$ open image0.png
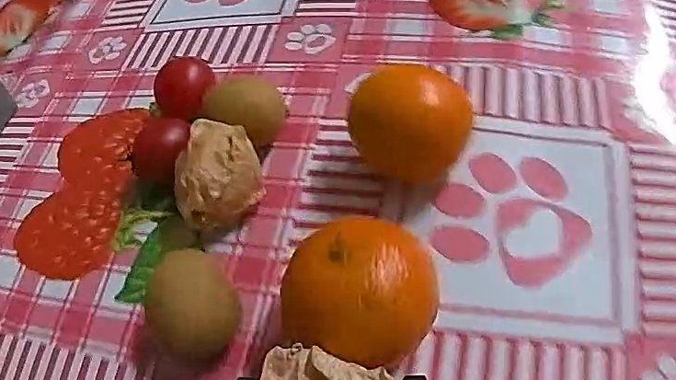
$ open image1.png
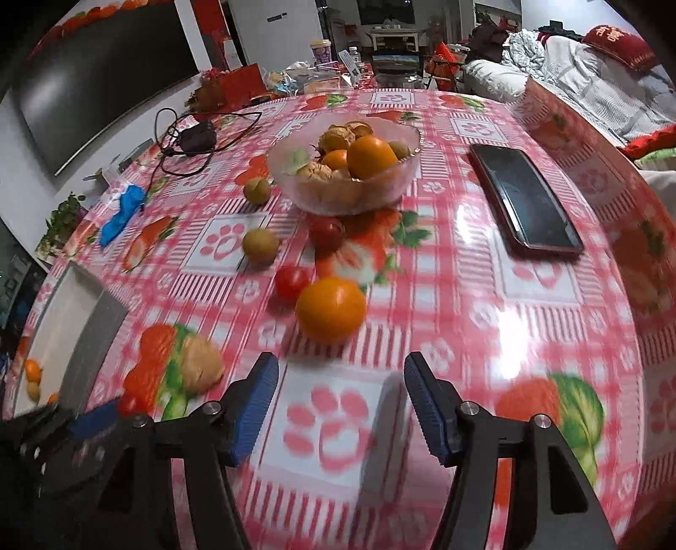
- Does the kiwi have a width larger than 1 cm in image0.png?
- Yep
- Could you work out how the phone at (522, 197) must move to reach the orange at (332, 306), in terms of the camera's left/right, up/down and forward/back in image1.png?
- 15.7 cm left, then 8.5 cm down, then 5.1 cm back
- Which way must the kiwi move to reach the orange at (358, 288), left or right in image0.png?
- Right
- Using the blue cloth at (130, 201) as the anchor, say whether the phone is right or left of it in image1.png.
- Right
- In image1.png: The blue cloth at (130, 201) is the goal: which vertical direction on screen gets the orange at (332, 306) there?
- Up
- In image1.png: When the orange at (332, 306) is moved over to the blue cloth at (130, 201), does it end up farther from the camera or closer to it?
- Farther
